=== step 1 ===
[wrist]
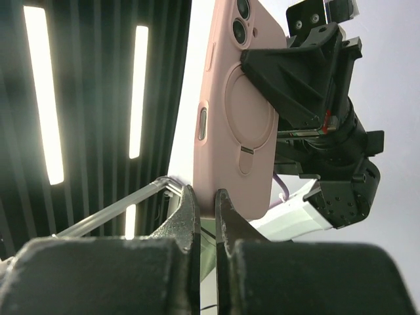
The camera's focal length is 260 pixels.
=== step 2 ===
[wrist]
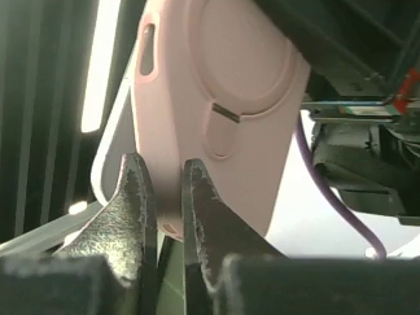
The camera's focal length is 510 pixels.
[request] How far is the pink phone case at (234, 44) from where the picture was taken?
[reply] 16.8 cm.
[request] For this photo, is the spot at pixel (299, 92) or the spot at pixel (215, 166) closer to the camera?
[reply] The spot at pixel (215, 166).
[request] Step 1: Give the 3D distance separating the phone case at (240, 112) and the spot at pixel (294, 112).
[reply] 5.4 cm.
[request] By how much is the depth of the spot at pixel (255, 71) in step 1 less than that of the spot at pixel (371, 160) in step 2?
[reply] 14.6 cm.
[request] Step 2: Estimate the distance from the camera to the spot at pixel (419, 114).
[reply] 24.3 cm.
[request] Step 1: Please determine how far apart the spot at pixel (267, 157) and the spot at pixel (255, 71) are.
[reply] 6.2 cm.
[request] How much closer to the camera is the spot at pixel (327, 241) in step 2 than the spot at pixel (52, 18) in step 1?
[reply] 35.5 cm.
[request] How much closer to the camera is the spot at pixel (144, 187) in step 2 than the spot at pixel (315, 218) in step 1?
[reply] 22.5 cm.
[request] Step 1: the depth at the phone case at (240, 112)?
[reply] 16.4 cm.
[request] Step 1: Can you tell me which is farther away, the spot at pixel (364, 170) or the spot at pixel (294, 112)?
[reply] The spot at pixel (364, 170).
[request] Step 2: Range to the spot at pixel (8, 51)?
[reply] 169.8 cm.
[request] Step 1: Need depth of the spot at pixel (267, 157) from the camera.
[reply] 19.0 cm.
